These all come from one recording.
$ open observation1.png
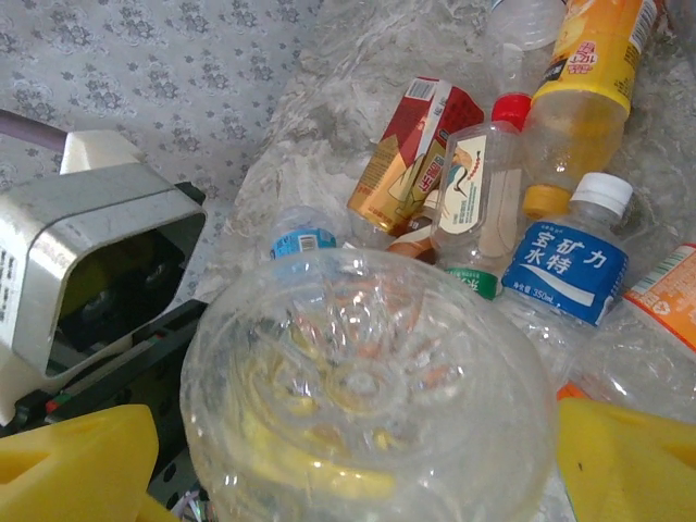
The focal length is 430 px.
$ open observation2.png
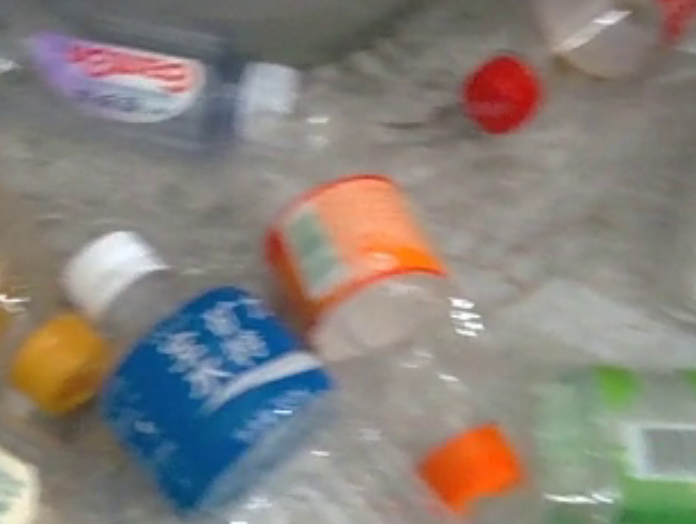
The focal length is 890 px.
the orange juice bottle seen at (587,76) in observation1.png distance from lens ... 27.3 cm.
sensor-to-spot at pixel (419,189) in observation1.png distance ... 37.7 cm.
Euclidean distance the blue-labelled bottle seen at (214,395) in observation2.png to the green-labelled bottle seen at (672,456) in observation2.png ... 13.7 cm.
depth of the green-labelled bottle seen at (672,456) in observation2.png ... 27.5 cm.
